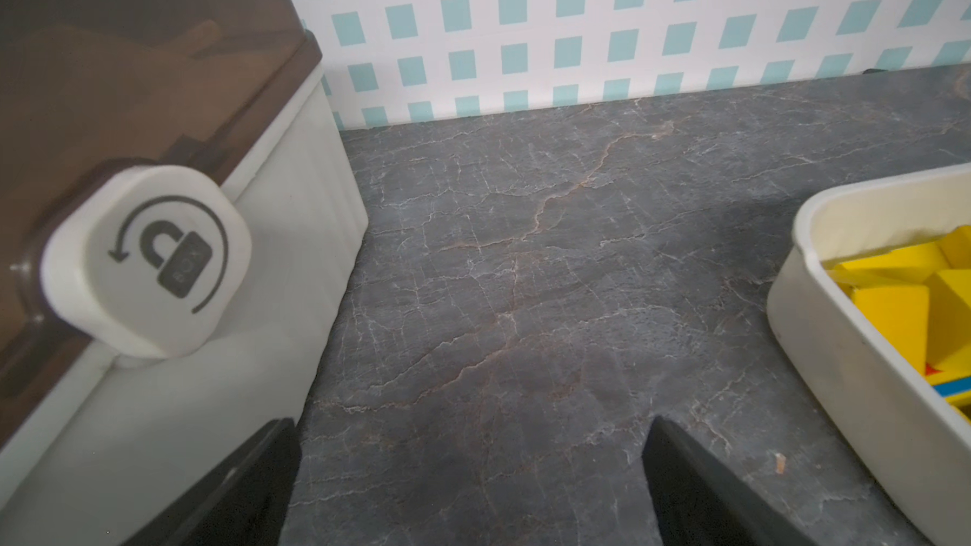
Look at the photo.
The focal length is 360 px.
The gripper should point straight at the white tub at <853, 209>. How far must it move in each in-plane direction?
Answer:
20.6 centimetres right; 1.3 centimetres up
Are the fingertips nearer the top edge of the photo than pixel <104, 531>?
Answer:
yes
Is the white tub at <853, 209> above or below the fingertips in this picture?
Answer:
above
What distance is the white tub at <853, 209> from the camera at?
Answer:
19.3 centimetres
